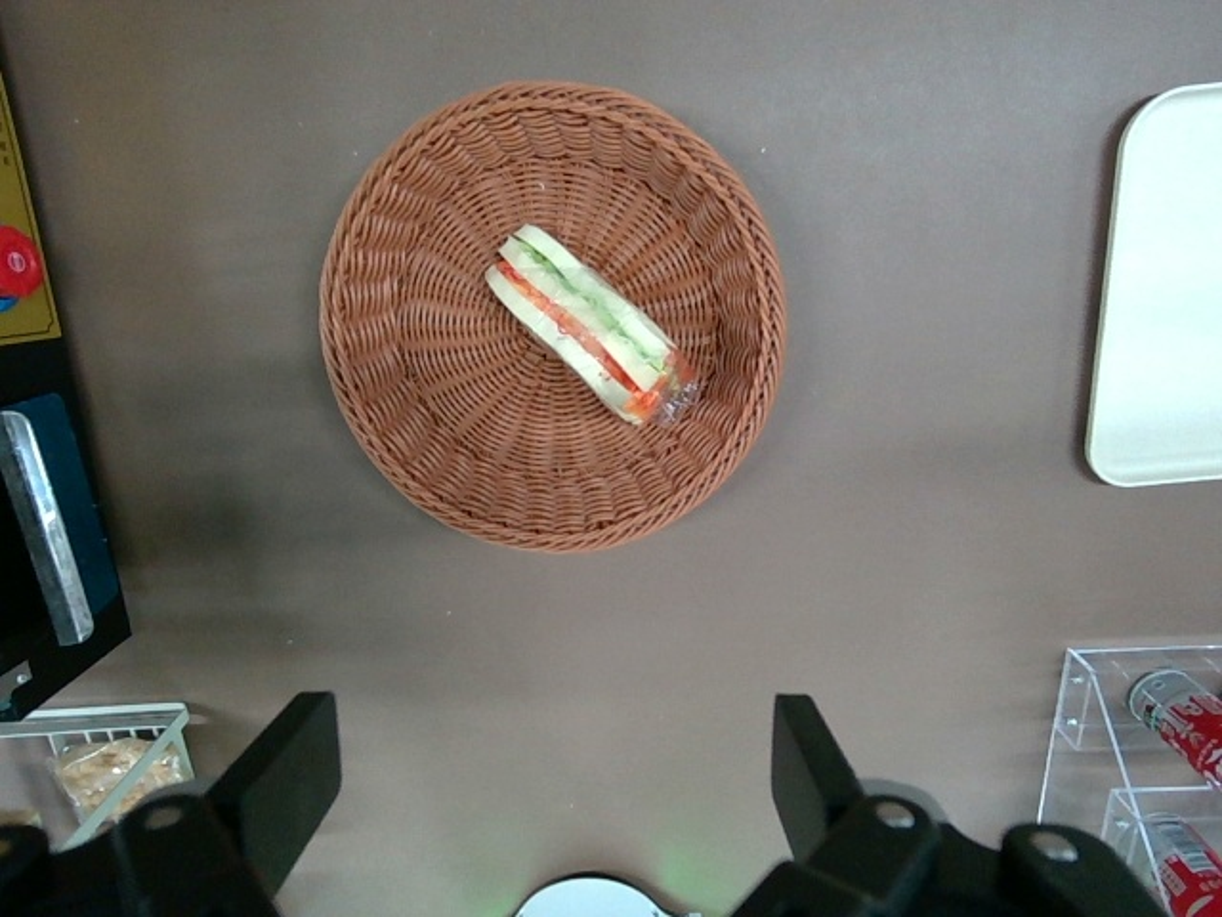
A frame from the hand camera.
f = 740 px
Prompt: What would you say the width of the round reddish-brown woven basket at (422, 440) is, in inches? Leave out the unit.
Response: 11.5

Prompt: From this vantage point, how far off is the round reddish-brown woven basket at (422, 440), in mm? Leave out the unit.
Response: 519

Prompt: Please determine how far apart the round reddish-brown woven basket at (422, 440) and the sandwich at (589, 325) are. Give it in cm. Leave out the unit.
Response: 16.6

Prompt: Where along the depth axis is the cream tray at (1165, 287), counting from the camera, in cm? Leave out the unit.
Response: 50.6

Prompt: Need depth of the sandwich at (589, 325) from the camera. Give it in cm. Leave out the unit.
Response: 42.1

